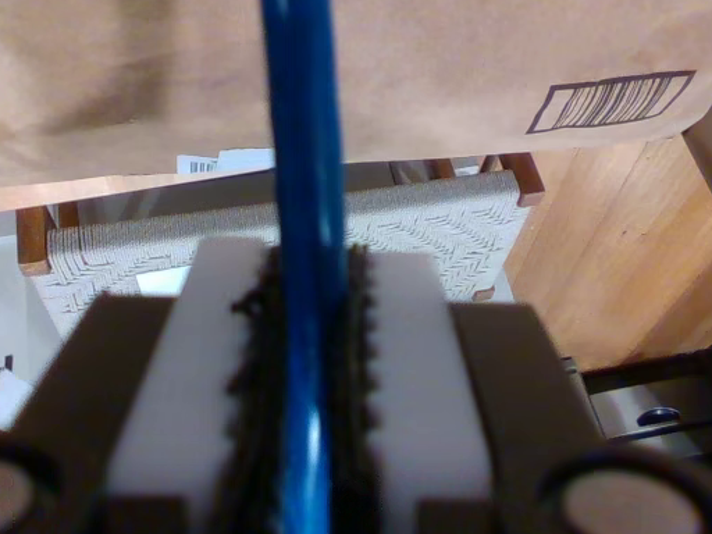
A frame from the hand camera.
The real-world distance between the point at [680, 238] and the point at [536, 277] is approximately 49 centimeters.
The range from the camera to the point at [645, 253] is 289 centimeters.
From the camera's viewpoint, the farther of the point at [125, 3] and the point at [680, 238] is the point at [680, 238].
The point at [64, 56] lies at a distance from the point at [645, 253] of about 278 centimeters.
